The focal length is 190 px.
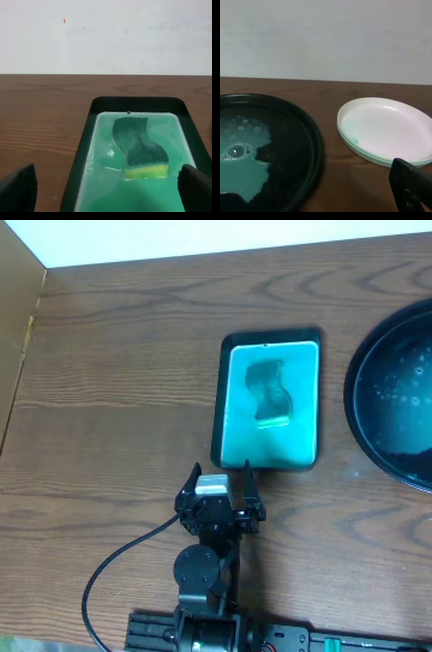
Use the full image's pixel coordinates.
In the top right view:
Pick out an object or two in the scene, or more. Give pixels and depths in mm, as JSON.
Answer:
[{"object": "plates", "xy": [391, 131], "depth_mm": 410}]

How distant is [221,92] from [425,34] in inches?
23.27

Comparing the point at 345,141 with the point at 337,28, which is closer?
the point at 345,141

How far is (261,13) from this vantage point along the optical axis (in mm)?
512

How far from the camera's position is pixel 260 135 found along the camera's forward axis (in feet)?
1.201

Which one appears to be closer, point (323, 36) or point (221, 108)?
point (221, 108)

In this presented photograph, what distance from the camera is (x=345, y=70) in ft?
2.000

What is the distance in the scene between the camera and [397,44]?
1.896ft

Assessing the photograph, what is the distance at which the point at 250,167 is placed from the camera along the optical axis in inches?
11.68

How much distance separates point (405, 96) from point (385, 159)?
284 mm

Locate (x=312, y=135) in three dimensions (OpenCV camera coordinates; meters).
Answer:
(-0.028, 0.057, 0.370)

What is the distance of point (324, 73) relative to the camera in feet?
2.004

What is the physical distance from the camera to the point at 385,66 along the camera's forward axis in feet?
1.994

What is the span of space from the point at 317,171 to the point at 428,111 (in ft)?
1.110

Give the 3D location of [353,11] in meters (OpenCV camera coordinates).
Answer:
(0.071, -0.253, 0.528)

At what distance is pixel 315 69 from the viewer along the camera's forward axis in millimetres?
602

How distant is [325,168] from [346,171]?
1.29 inches
